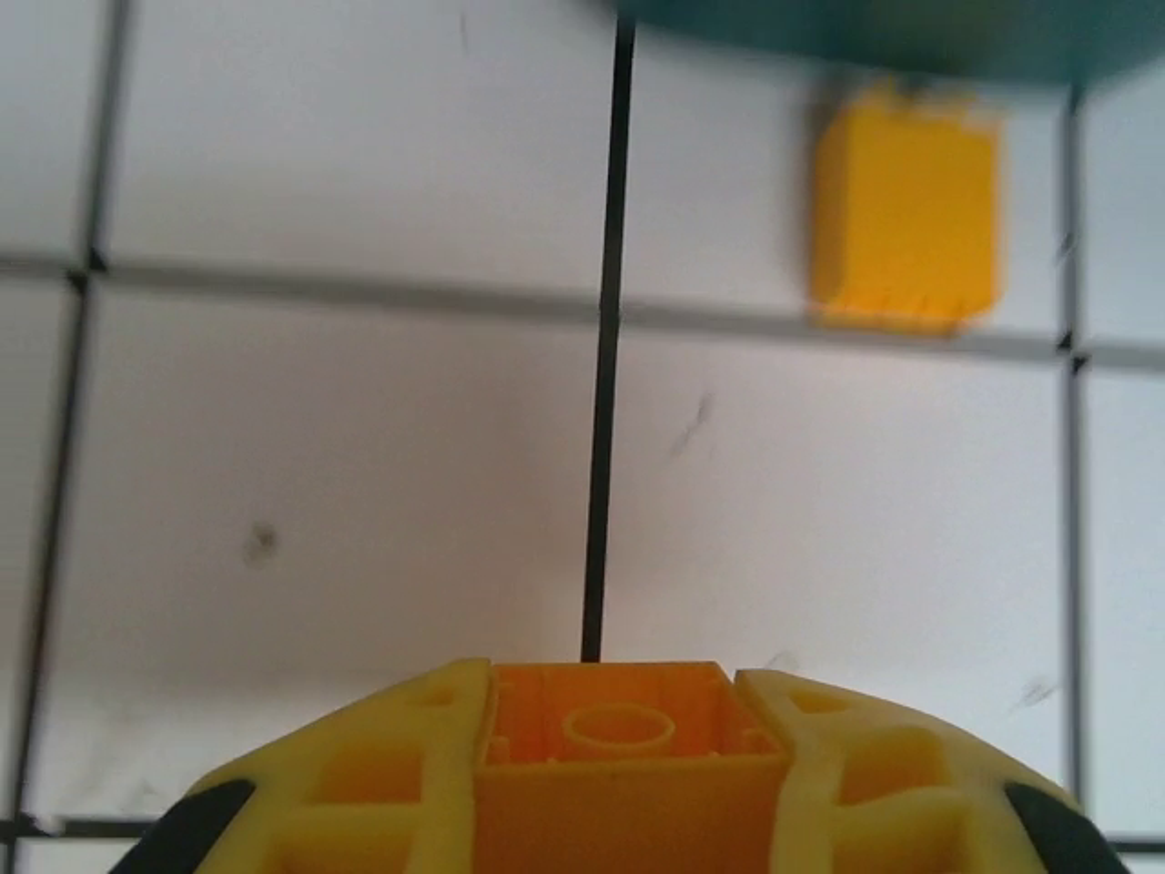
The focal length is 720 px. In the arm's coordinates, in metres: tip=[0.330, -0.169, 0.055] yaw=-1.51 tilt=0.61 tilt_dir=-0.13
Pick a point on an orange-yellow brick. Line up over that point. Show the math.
Orange-yellow brick: pixel (907, 172)
Going straight down, the gripper lands at: (559, 651)
Offset right in the image ≈ 0.065 m
Offset up in the image ≈ 0.090 m
Image right, in the arm's axes = (cos(yaw), sin(yaw)) = (cos(-1.51), sin(-1.51)) = (0.061, -0.998)
Image up, in the arm's axes = (-sin(yaw), cos(yaw)) = (0.998, 0.061)
Move = offset right × image right + offset up × image up = 0.065 × (0.061, -0.998) + 0.090 × (0.998, 0.061) = (0.094, -0.059) m
Goal = tip + move = (0.330, -0.169) + (0.094, -0.059) = (0.424, -0.228) m
Distance to move = √(0.094² + (-0.059)²) = 0.111 m
Lined up already (within 0.02 m)? 0.111 ≥ 0.02, so no
